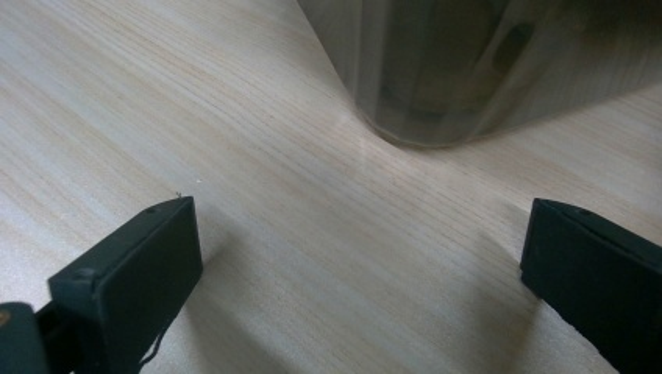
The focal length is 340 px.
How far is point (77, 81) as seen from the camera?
5.14 inches

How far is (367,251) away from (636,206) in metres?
0.087

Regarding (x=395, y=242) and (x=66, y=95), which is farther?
(x=66, y=95)

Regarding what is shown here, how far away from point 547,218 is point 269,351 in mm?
75

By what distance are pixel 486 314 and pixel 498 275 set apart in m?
0.012

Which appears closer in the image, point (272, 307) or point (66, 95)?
point (272, 307)

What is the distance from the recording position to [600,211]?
10.6cm

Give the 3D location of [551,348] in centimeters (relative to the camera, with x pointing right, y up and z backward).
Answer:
(5.8, -4.3, -8.9)

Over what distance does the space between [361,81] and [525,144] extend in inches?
2.43

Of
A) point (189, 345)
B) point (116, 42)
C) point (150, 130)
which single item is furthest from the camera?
point (116, 42)

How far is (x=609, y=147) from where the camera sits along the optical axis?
4.61 inches

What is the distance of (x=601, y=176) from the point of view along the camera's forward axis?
0.367ft

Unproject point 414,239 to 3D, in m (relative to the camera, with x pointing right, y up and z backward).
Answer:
(0.025, -0.016, -0.102)

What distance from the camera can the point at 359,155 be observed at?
11.5 centimetres

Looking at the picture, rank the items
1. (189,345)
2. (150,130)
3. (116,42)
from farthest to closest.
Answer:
(116,42) > (150,130) > (189,345)

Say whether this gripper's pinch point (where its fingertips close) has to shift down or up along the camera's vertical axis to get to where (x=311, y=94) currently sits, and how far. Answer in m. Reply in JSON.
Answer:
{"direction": "up", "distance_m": 0.041}

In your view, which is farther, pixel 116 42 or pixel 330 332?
pixel 116 42

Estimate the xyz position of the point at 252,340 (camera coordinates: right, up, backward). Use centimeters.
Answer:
(-2.1, -4.1, -8.9)

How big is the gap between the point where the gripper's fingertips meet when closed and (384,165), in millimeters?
16

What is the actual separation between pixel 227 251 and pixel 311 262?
0.025 metres

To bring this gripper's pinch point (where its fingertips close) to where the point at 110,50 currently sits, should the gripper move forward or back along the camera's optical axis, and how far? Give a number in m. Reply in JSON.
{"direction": "forward", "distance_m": 0.026}

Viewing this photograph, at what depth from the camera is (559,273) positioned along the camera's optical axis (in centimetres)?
7.3

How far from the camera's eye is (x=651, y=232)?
0.338ft

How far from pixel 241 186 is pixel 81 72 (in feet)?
0.281

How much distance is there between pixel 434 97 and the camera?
0.306ft

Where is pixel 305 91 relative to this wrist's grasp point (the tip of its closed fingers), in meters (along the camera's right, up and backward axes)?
(-0.018, 0.043, -0.016)

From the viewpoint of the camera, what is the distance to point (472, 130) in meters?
0.111
